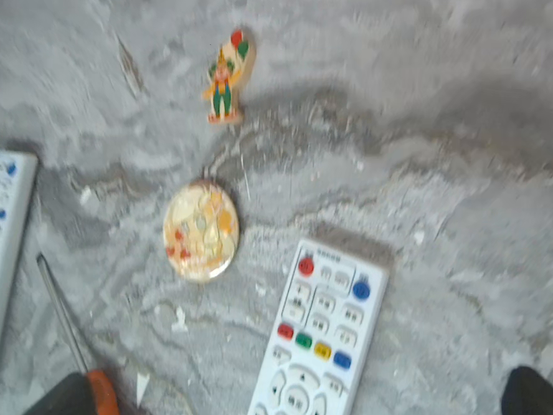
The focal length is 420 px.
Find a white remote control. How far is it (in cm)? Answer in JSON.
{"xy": [316, 356], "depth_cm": 20.9}
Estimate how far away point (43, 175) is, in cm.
33.1
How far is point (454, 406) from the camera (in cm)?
19.6
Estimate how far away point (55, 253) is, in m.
0.314
